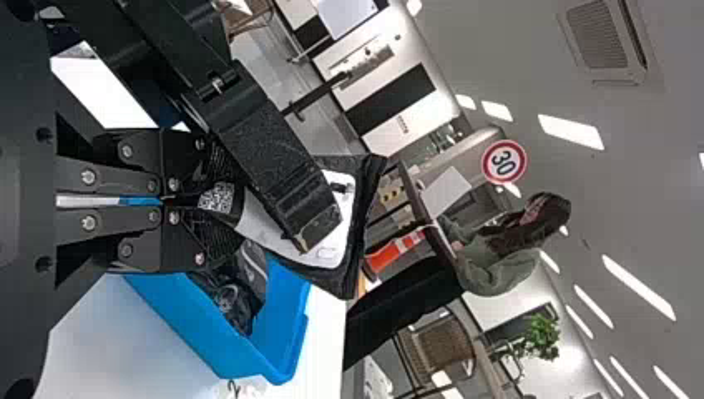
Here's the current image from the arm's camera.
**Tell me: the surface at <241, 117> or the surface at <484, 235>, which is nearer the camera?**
the surface at <241, 117>

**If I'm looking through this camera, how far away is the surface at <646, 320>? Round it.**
4.5 m

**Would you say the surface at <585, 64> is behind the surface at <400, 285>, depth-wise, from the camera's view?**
yes

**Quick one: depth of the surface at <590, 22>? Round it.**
2.6 m

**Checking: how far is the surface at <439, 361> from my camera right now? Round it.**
2.4 m

